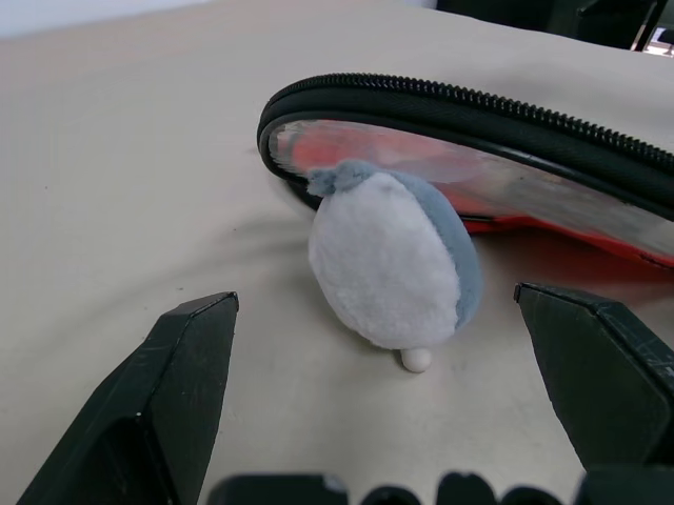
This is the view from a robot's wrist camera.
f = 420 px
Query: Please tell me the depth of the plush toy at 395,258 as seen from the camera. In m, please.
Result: about 0.140 meters
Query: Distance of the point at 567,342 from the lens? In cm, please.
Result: about 8.4 centimeters
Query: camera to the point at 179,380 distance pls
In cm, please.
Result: about 6.9 centimeters
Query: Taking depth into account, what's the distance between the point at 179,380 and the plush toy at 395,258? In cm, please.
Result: about 8.7 centimeters
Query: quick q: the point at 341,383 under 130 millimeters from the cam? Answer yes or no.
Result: no
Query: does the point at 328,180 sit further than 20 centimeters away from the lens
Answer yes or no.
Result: no
